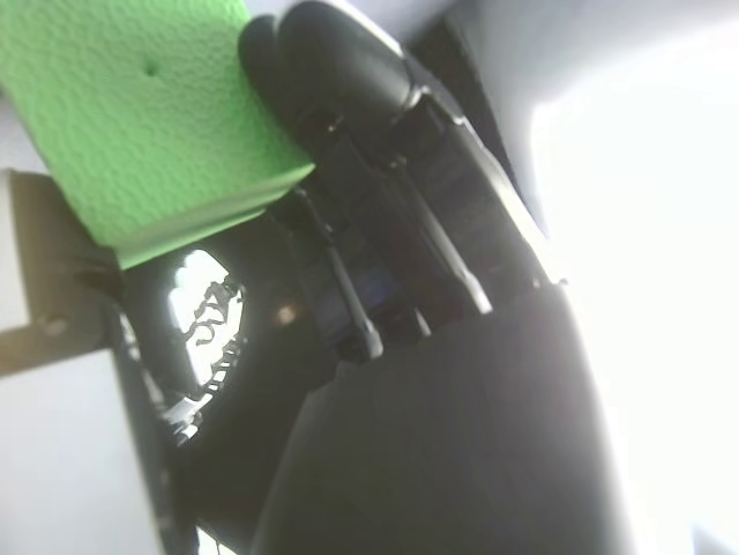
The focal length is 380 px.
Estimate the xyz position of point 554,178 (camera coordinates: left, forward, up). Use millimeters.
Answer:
(-180, 429, 132)

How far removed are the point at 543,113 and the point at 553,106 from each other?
0.56 inches

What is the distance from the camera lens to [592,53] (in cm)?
30.3

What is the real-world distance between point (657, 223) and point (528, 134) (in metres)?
0.16

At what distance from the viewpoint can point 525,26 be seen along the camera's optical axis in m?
0.33

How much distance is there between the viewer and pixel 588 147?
374mm

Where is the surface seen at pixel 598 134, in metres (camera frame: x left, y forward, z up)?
(-0.192, 0.358, 0.152)

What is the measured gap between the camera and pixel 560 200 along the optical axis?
44.0cm

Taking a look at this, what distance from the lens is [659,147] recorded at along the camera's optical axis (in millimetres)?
328

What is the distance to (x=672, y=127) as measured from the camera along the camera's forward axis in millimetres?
310

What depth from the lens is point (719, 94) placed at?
27.3 centimetres

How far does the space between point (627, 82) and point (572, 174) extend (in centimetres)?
11.3

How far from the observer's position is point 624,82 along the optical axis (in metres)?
0.31

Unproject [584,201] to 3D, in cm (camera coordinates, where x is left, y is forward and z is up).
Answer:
(-20.8, 41.7, 10.3)

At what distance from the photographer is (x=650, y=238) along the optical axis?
38.2 centimetres

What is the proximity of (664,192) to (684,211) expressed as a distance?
2.4 cm

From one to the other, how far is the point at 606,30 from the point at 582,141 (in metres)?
0.11

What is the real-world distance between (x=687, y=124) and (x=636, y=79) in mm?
55
